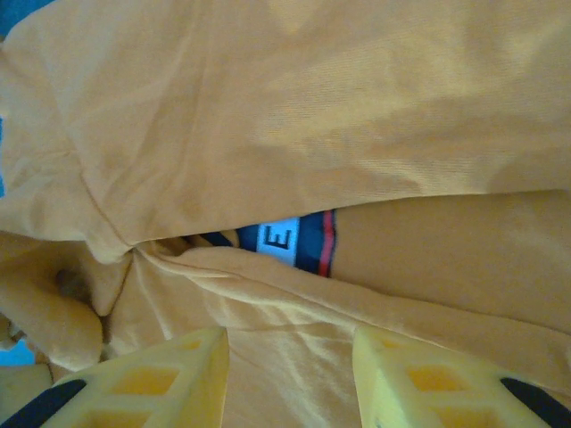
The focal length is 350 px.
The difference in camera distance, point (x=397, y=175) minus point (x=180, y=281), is -6.0 cm.
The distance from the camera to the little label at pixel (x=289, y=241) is 12.9 cm.
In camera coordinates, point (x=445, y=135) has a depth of 9.8 cm.
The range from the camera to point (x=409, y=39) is 10.0 cm.
